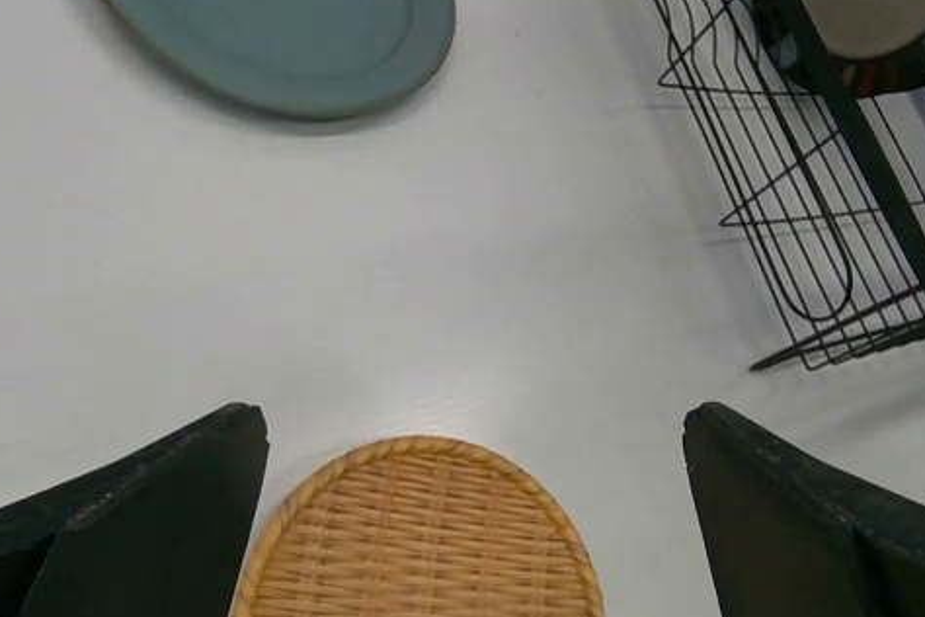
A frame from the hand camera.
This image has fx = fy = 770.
What's the straight-line gap from fingertip to the orange-tan woven plate at (422, 612) (cm)? approx 23.2cm
